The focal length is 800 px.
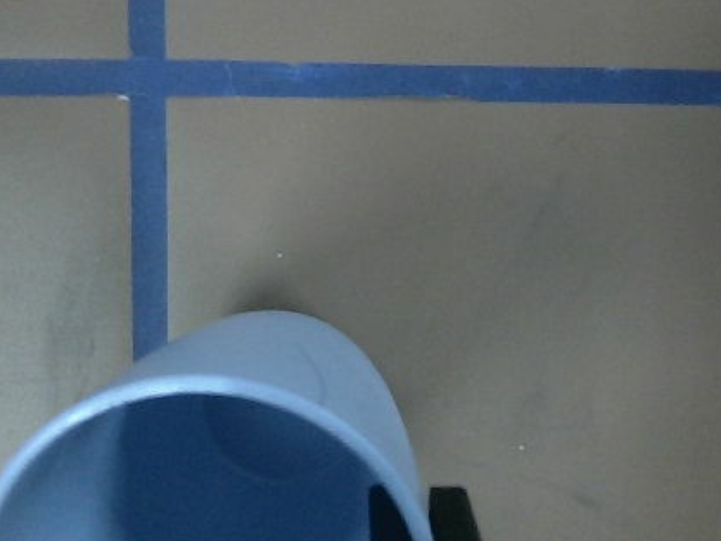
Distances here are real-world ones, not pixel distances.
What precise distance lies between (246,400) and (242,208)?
0.183 ft

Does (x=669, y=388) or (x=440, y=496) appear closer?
(x=440, y=496)

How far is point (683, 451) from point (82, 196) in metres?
0.191

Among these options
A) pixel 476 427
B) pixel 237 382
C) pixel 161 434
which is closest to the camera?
pixel 237 382

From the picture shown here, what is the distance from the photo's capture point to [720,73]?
8.81 inches

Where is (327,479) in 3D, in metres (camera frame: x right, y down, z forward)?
(-0.010, 0.060, 0.234)

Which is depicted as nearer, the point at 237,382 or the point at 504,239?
the point at 237,382

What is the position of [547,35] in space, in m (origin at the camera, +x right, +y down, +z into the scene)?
(0.051, -0.065, 0.220)

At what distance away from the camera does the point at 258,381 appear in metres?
0.136

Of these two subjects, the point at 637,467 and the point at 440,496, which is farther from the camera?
the point at 637,467

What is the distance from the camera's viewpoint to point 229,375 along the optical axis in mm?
136

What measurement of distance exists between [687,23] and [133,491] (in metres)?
0.193

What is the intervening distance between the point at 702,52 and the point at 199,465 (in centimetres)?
18.2

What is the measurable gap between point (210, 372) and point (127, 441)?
0.076 meters

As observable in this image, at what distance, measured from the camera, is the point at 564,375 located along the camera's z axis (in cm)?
23.7

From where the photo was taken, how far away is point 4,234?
0.736 ft

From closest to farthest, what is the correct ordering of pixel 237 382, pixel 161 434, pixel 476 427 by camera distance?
pixel 237 382
pixel 161 434
pixel 476 427

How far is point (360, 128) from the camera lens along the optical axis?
0.223m

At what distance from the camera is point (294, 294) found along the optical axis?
9.06 inches

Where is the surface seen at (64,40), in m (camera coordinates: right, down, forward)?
(-0.080, -0.062, 0.216)

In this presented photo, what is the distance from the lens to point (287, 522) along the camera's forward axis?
22.2 centimetres

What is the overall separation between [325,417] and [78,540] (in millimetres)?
75

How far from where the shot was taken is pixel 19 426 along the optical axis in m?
0.234
